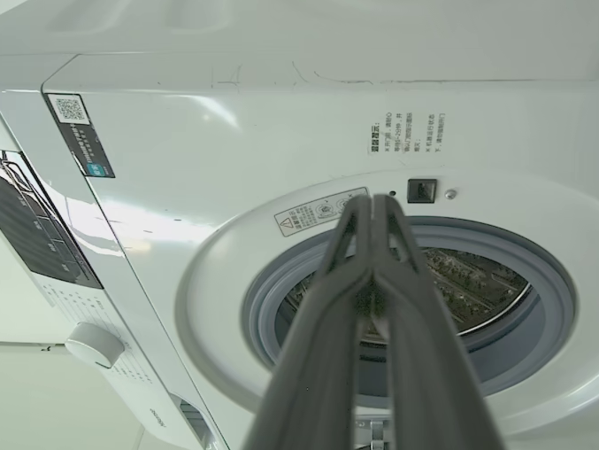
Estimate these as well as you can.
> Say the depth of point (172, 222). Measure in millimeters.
It's 353 mm away.
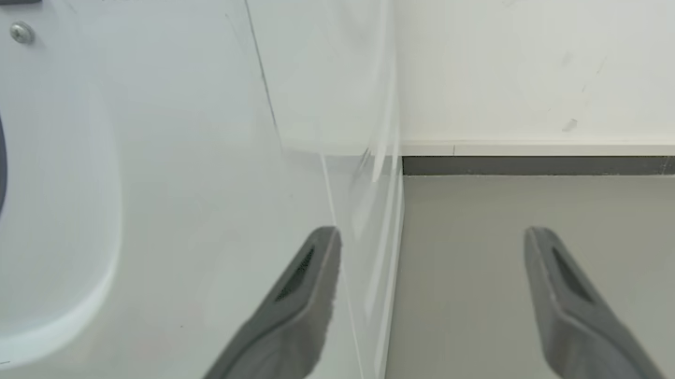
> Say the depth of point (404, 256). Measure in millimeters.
It's 729 mm away.
